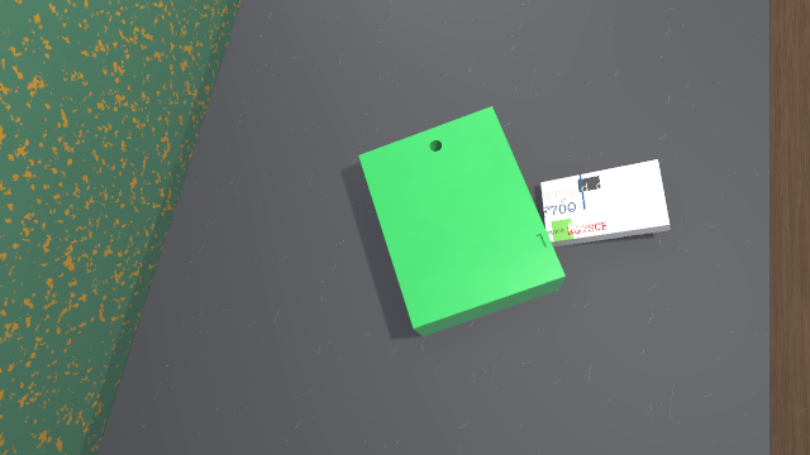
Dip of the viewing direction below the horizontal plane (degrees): 70 deg
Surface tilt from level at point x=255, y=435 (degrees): 0 deg
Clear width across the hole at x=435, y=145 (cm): 1.3 cm
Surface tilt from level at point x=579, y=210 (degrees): 18 deg
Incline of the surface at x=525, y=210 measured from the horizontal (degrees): 0 deg
